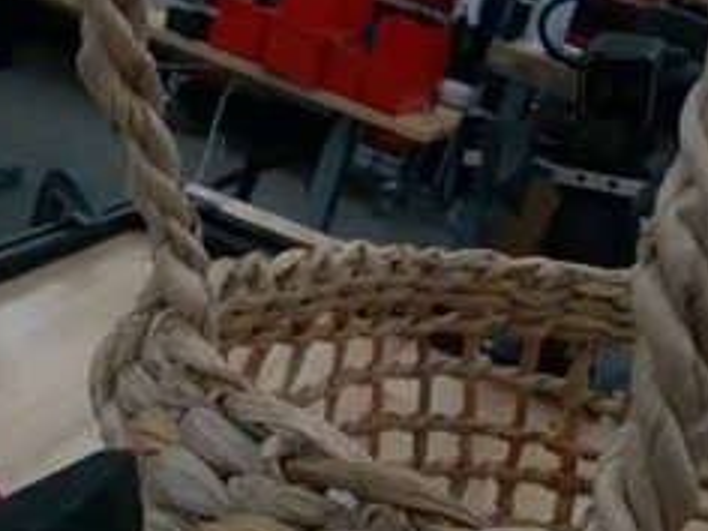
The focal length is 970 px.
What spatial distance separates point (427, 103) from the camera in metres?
2.520

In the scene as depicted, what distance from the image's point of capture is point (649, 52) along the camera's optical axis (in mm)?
597

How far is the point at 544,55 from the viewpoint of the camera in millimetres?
2449

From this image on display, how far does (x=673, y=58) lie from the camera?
0.607 metres

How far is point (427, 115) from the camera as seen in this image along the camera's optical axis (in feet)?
8.242

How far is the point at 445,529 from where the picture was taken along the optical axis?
11.3 cm

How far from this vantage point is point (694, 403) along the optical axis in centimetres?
9.9

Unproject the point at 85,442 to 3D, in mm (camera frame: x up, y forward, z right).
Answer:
(-92, 502, -138)

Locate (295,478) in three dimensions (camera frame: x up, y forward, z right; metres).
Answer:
(-0.028, 0.127, -0.008)

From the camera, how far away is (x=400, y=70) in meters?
2.400

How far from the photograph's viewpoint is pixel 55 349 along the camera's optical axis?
58.7cm
